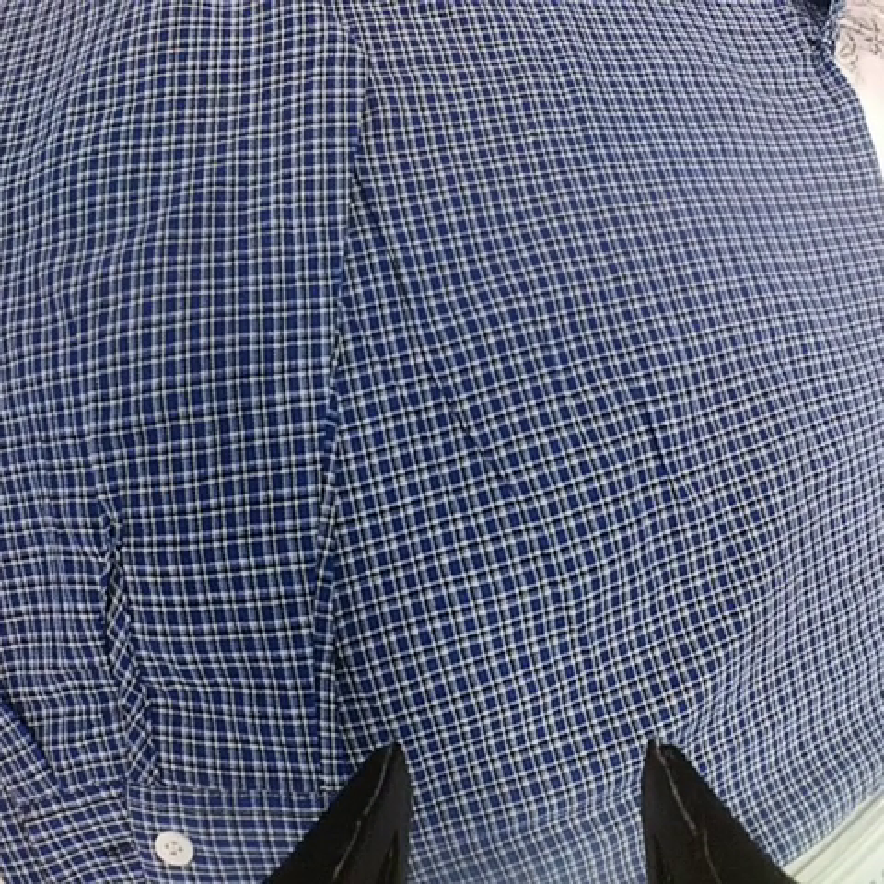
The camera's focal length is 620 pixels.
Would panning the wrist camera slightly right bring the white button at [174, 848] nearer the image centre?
no
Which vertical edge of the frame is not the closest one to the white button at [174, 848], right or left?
right
